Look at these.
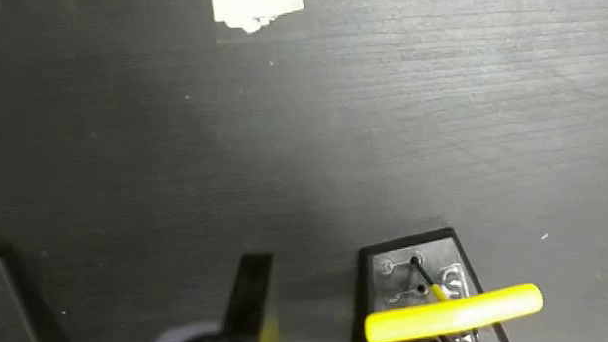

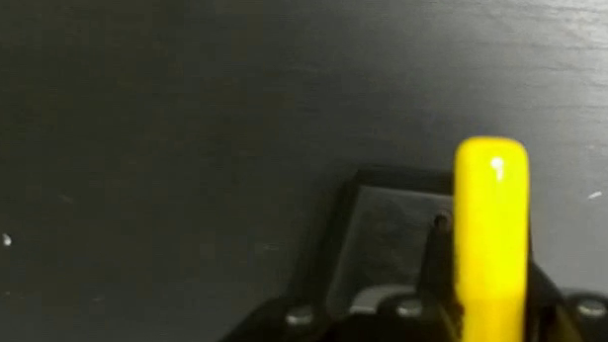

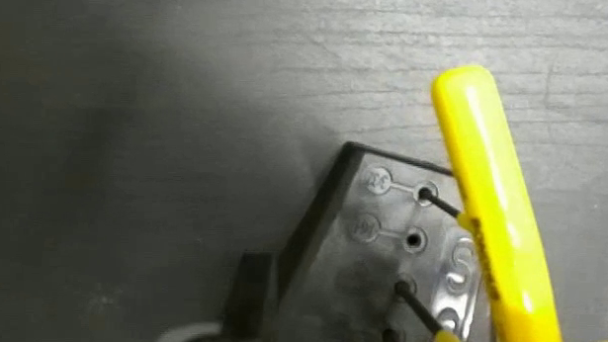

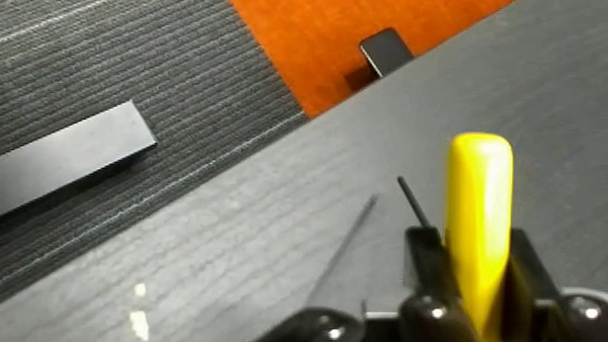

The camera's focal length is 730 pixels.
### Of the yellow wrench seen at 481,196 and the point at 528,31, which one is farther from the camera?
the point at 528,31

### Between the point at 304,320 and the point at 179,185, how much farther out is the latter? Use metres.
0.950 meters

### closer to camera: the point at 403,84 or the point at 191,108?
the point at 403,84

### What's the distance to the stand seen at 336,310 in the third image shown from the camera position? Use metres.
0.233 meters

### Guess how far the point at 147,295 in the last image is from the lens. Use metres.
0.220 meters

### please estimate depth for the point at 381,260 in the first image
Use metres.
0.412 meters

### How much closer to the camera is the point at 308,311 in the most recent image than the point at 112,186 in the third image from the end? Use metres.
0.146 meters

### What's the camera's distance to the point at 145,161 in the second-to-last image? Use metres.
0.248 meters

